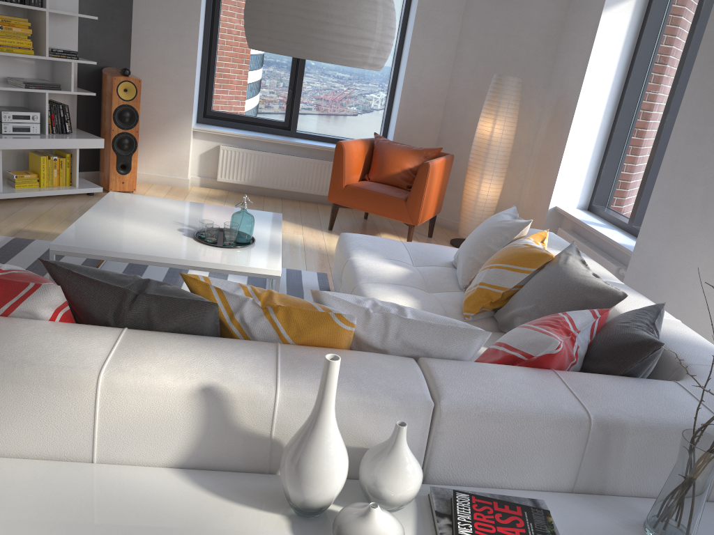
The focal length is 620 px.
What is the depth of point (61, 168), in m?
5.19
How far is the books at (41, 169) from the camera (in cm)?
508.4
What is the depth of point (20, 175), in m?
4.97
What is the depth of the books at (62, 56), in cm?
496.4
